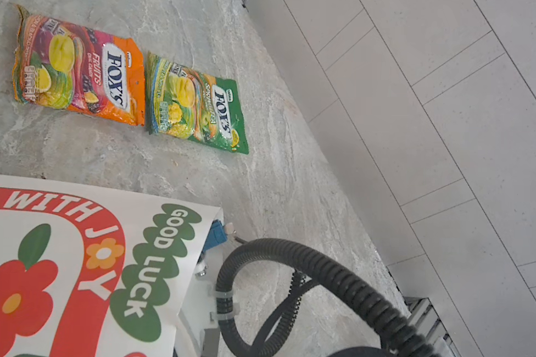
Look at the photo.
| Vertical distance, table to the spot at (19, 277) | 22.2 centimetres |
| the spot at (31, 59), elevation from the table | 3.0 centimetres |
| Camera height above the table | 41.5 centimetres |
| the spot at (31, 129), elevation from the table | 0.0 centimetres |
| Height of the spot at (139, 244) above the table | 24.5 centimetres |
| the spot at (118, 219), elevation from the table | 23.5 centimetres |
